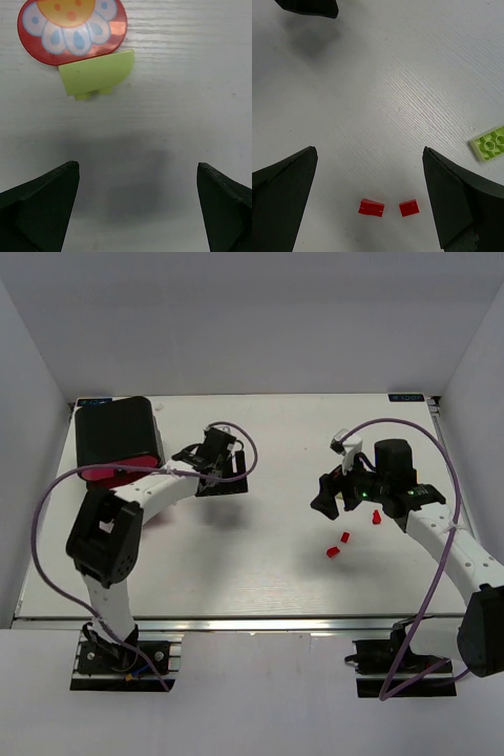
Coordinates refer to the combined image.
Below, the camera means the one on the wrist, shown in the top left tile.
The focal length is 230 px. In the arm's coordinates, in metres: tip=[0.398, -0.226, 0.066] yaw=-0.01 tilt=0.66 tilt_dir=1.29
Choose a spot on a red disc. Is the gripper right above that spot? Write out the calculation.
Red disc: pixel (71, 27)
Spot straight below the gripper: (127, 146)
Error right in the picture ≈ -0.037 m
Error up in the picture ≈ 0.085 m
Picture right, in the arm's axes = (cos(yaw), sin(yaw)) = (cos(-0.01), sin(-0.01)) = (1.000, -0.010)
Picture up, in the arm's axes = (-sin(yaw), cos(yaw)) = (0.010, 1.000)
Move = error right × picture right + error up × picture up = -0.037 × (1.000, -0.010) + 0.085 × (0.010, 1.000) = (-0.036, 0.085) m
Goal = tip + move = (0.398, -0.226) + (-0.036, 0.085) = (0.362, -0.141) m
Distance to move = √((-0.036)² + 0.085²) = 0.092 m
Lined up (within 0.02 m)? 0.092 ≥ 0.02, so no
